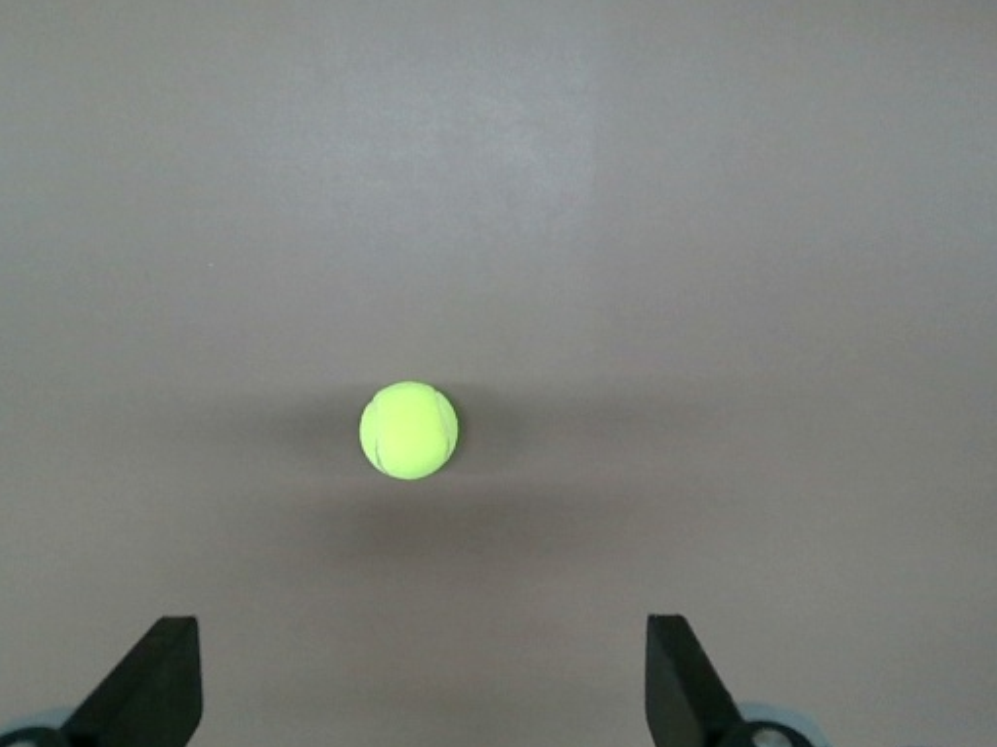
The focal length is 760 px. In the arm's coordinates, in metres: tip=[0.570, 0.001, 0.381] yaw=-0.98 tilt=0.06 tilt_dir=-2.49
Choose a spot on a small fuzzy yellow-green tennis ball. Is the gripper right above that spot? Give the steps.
Small fuzzy yellow-green tennis ball: at (409, 425)
Going straight down, the gripper lands at: (456, 357)
Offset right in the picture ≈ -0.029 m
Offset up in the picture ≈ -0.034 m
Picture right, in the arm's axes = (cos(yaw), sin(yaw)) = (cos(-0.98), sin(-0.98)) = (0.557, -0.830)
Picture up, in the arm's axes = (-sin(yaw), cos(yaw)) = (0.830, 0.557)
Move = offset right × picture right + offset up × picture up = -0.029 × (0.557, -0.830) + (-0.034) × (0.830, 0.557) = (-0.044, 0.005) m
Goal = tip + move = (0.570, 0.001) + (-0.044, 0.005) = (0.526, 0.006) m
Length of the move = √((-0.044)² + 0.005²) = 0.044 m
Lined up (within 0.02 m)? 0.044 ≥ 0.02, so no
